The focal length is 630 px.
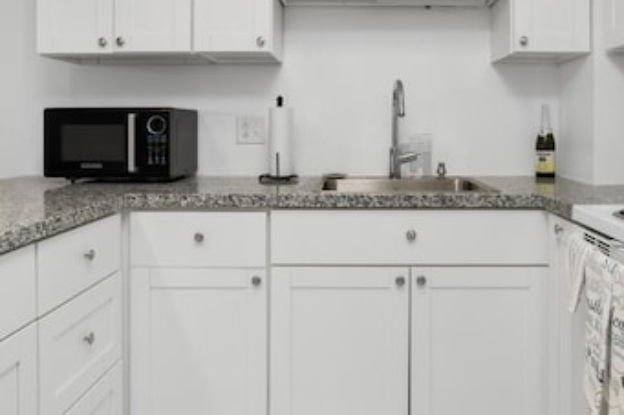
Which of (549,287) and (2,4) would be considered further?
(2,4)

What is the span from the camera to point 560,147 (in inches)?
98.4

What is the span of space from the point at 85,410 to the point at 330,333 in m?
0.72

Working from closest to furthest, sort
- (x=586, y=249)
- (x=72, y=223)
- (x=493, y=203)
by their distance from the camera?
(x=586, y=249)
(x=72, y=223)
(x=493, y=203)

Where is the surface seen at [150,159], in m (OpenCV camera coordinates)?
(-0.55, -0.17, 2.22)

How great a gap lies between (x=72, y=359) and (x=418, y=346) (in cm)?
100

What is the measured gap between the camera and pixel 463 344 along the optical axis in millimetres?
2001

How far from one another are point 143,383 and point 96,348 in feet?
0.99

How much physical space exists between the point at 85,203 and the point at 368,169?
118 cm

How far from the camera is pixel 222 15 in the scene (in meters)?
2.26

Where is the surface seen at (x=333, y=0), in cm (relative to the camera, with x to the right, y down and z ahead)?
(9, -82, 247)

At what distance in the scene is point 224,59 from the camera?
98.2 inches

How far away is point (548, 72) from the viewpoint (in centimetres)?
250

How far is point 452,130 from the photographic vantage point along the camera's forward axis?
254 centimetres

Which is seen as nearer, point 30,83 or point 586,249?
point 586,249

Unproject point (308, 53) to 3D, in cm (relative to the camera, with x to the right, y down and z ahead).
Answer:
(-1, -63, 255)

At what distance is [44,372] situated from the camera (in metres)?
1.51

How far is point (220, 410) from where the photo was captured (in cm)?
208

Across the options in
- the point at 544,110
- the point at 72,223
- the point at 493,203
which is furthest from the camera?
the point at 544,110

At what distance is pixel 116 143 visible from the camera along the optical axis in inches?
87.8

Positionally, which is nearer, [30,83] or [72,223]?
[72,223]

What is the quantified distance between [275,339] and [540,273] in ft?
2.80

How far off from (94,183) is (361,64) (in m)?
1.11
